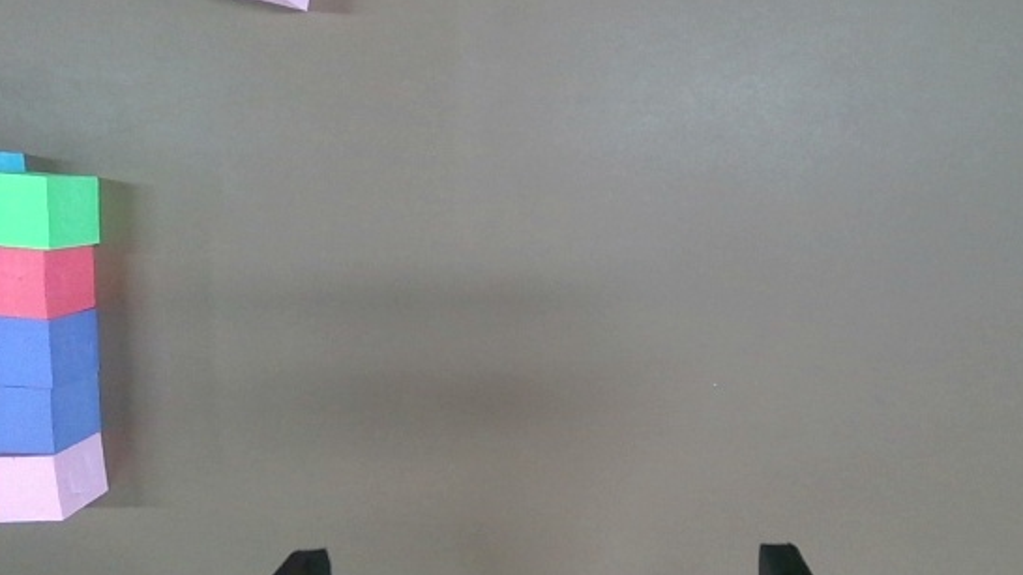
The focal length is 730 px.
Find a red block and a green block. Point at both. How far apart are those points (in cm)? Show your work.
Red block: pixel (38, 283), depth ≈ 59.7 cm
Green block: pixel (38, 208), depth ≈ 58.0 cm
Gap across the image ≈ 6.2 cm
Depth gap = 59.7 - 58.0 = 1.7 cm
Straight-line distance = √(gap across the image² + depth gap²) = √(6.2² + 1.7²) = 6.4 cm
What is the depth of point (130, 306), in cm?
66.2
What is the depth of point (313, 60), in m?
0.62
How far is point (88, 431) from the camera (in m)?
0.67
